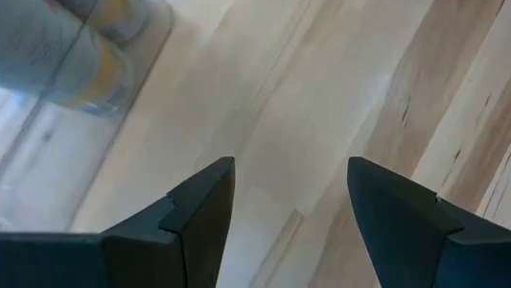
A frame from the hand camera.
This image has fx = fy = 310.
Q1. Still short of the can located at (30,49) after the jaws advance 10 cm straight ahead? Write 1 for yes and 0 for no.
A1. 0

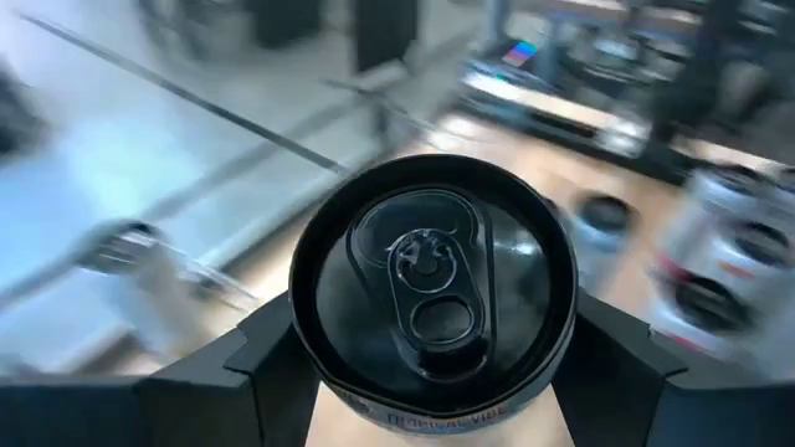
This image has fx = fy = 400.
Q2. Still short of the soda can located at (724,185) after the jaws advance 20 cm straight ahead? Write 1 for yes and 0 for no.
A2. 1

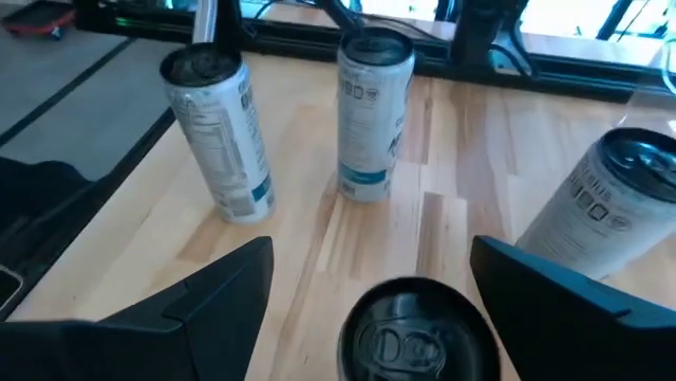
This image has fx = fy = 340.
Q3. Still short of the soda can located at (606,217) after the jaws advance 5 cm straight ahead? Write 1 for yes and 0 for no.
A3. 1

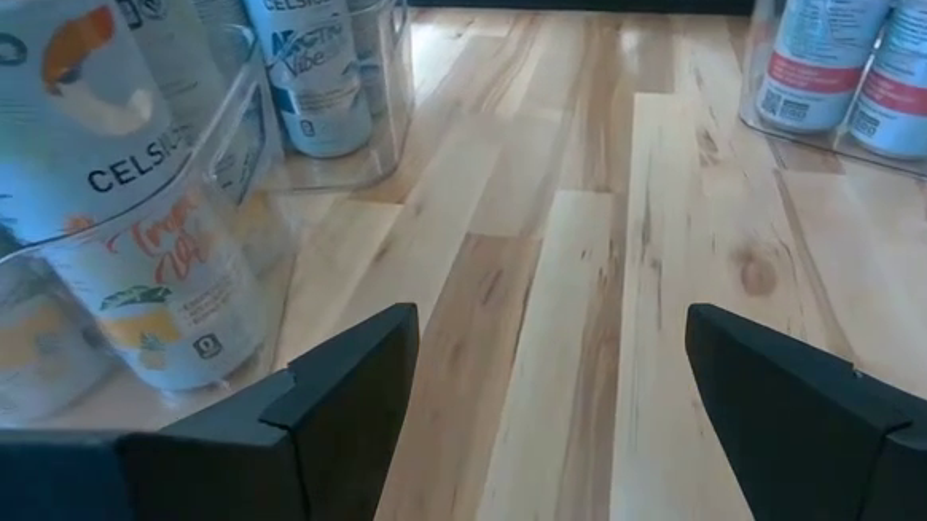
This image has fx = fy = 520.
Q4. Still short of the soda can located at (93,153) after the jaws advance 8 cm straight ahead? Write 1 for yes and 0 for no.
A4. 0

